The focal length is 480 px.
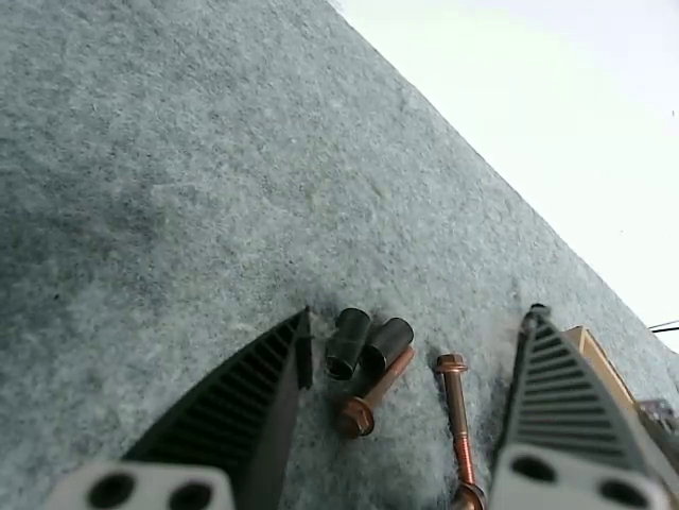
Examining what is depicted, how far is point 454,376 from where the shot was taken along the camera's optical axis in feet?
0.930

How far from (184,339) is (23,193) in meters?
0.076

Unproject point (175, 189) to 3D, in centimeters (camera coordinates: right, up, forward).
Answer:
(-7.4, 2.9, 21.5)

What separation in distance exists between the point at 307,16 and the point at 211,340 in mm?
272

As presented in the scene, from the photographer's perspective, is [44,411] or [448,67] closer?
[44,411]

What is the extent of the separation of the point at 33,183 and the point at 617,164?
1.616 ft

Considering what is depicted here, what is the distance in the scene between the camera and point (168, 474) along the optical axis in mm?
74

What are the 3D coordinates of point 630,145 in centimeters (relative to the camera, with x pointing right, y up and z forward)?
(27.6, 10.5, 45.7)

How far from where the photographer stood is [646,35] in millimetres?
384

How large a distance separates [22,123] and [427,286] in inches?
9.34

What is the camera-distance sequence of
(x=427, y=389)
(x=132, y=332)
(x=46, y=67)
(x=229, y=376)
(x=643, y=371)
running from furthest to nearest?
(x=643, y=371) > (x=427, y=389) > (x=46, y=67) > (x=132, y=332) > (x=229, y=376)

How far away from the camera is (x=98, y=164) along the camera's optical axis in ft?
0.636

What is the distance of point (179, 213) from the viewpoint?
21.1 centimetres

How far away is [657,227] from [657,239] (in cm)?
2.0

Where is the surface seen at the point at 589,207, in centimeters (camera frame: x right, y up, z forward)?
(26.8, 5.1, 51.8)

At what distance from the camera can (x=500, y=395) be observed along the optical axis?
1.067 feet

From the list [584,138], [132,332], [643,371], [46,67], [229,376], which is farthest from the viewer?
[643,371]

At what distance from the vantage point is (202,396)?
0.315 feet

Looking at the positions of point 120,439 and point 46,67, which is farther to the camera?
point 46,67

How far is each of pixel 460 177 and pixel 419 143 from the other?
5.6 cm

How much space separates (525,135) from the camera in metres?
0.466

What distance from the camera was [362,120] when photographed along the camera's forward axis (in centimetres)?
35.5

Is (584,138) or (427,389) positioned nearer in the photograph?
(427,389)
